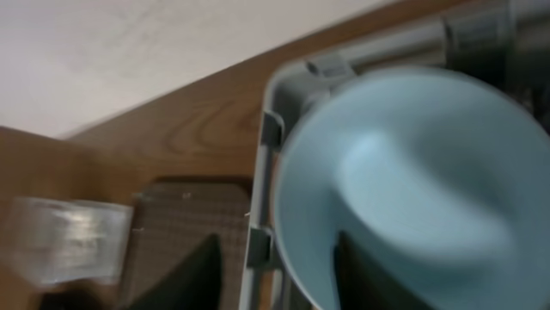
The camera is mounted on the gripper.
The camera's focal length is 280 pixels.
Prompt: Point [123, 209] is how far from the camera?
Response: 21.1 in.

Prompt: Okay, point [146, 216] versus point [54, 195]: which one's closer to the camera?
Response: Point [146, 216].

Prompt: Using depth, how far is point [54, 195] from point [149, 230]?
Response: 23.3 in.

